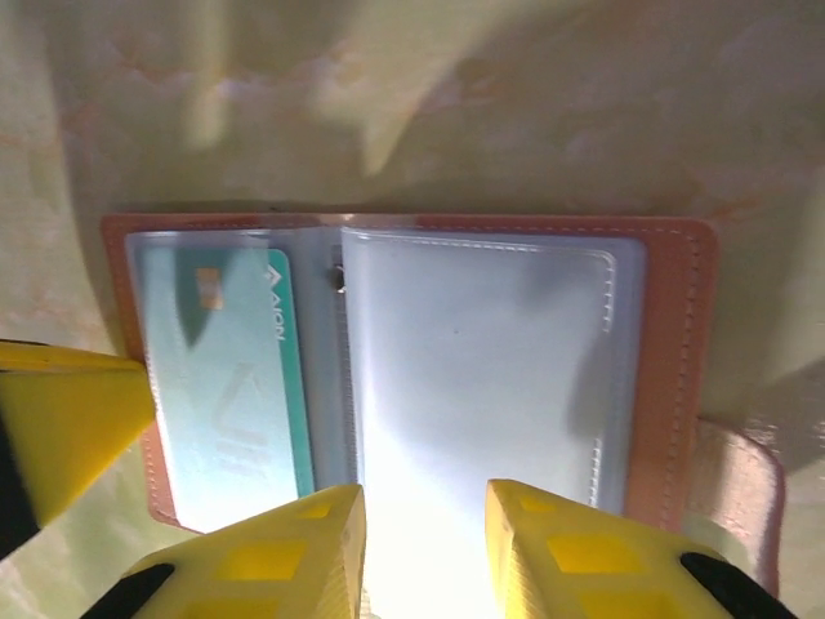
Tapping the teal card located at [233, 387] on its right edge sends it which way, away from the centre or toward the centre of the image? away from the centre
If this image were split down the middle into two tiles, which tile would lack the part of the card holder located at [669, 361], right or left? left
